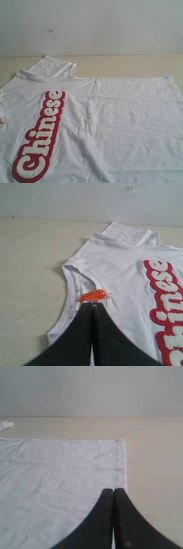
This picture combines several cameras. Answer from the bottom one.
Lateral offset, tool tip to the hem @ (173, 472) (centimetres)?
About 13.5 cm to the right.

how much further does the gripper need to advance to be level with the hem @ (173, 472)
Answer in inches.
Close to 10.4 in.

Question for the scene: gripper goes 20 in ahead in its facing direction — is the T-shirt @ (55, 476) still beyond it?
No.

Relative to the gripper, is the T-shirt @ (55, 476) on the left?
Yes.

